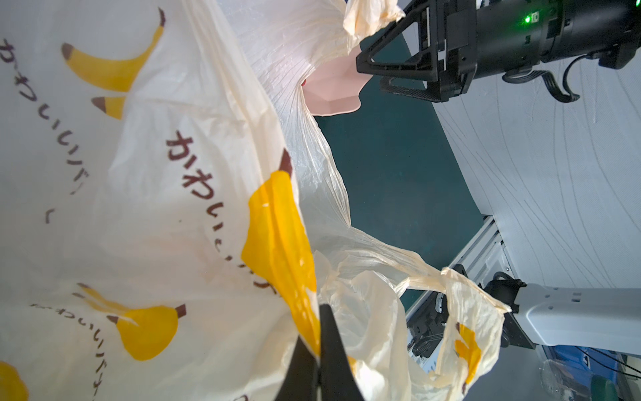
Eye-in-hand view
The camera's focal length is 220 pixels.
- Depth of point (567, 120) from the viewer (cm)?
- about 42.5 cm
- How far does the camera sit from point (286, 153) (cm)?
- about 6.6 cm
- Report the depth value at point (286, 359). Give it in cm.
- about 9.7 cm
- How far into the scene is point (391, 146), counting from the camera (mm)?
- about 467 mm
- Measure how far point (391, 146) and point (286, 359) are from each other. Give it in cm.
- about 43.8 cm
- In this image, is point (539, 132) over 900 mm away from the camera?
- no
